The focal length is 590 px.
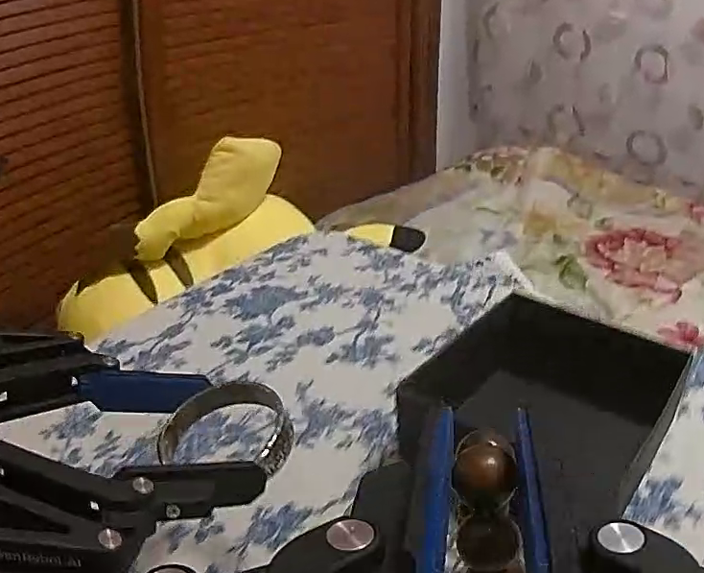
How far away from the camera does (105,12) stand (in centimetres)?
83.9

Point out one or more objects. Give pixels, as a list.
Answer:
- bead bracelet (491, 552)

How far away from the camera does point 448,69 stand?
2358 mm

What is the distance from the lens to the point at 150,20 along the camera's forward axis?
2.838ft

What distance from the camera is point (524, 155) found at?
1.472 m

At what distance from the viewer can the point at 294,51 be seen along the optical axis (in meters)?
1.136

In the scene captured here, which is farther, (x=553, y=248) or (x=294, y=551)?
(x=553, y=248)

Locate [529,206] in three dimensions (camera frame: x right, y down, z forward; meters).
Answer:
(0.401, -0.182, 1.293)

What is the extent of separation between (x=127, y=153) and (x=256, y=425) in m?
0.752

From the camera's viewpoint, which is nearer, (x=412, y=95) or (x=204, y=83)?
(x=204, y=83)

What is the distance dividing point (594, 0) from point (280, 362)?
2.016 m

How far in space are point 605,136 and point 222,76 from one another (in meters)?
1.594

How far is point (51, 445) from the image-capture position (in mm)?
361

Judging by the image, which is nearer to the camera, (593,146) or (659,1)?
(659,1)

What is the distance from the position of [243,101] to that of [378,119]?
1.413 ft

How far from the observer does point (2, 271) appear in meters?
0.843

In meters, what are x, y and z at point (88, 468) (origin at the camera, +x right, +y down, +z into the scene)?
(-0.175, 0.115, 0.344)

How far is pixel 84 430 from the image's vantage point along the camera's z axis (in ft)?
1.231
